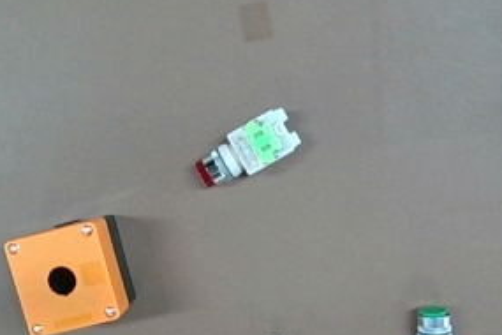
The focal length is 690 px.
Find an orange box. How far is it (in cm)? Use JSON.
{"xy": [69, 268], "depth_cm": 51.1}
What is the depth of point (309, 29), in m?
0.549
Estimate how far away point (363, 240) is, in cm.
57.3
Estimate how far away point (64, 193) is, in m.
0.566
